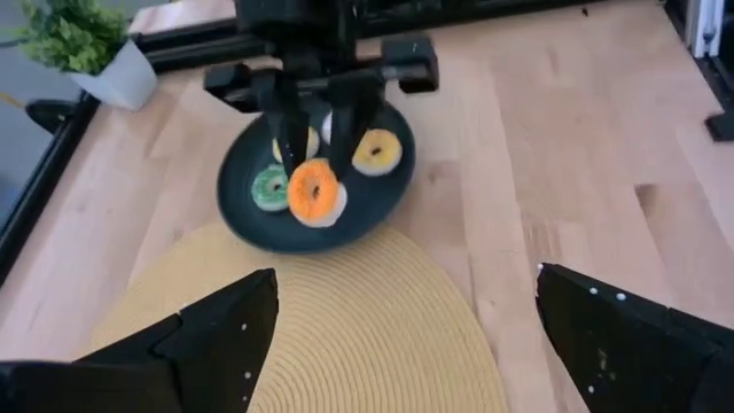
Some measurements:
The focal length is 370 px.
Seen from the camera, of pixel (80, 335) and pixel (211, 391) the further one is pixel (80, 335).
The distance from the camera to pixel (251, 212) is 14.0 inches.
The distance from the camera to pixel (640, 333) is 2.7 inches.
